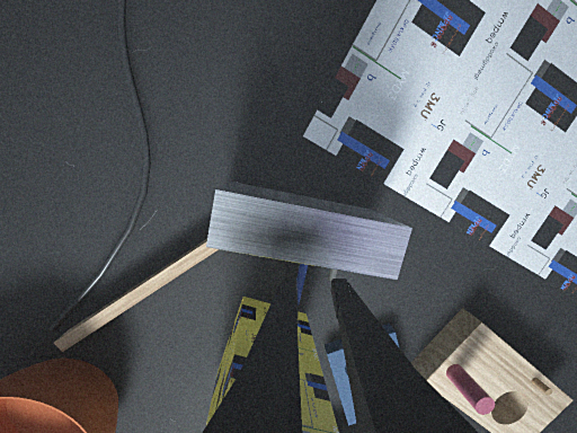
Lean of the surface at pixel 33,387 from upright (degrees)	6
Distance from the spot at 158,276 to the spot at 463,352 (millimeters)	237
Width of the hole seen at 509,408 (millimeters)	33
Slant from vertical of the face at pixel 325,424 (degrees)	0
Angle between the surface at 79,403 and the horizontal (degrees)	83
